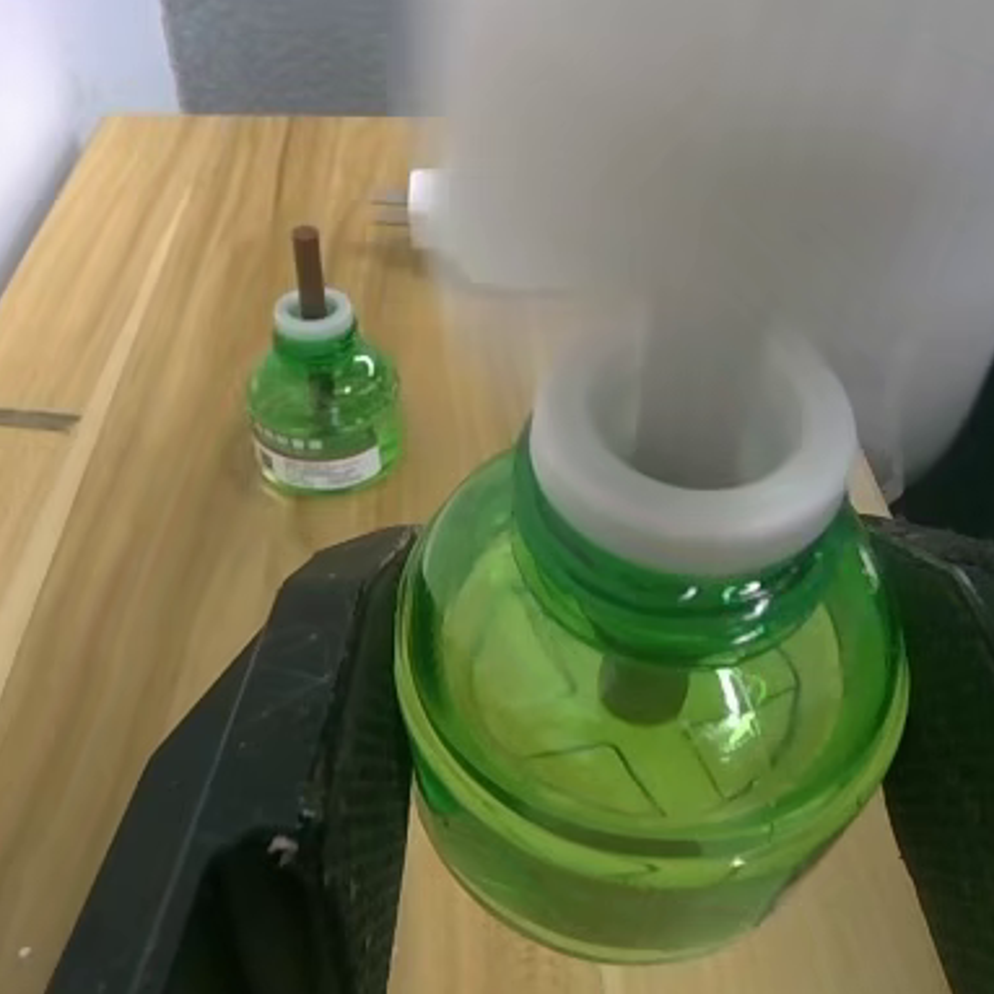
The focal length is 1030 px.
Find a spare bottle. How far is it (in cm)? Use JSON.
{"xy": [320, 398], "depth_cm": 27.9}
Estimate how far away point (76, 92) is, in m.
0.475
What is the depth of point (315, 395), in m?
0.279
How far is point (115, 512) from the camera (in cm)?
27.9
